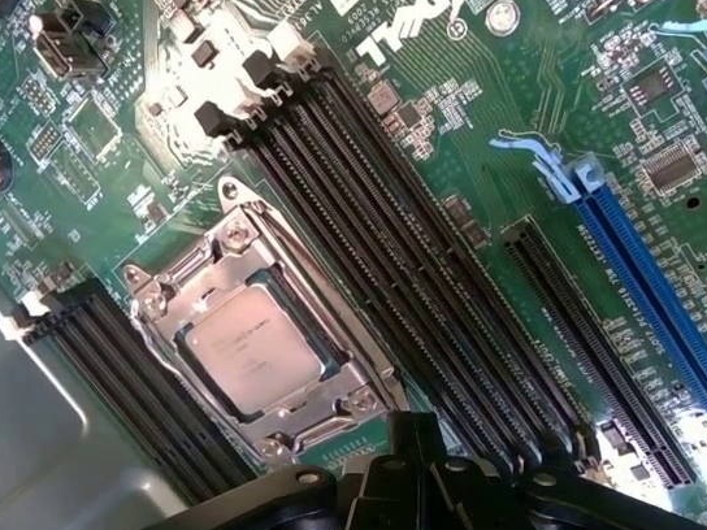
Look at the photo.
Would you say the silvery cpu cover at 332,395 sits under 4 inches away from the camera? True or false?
false
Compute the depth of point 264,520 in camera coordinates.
90 millimetres
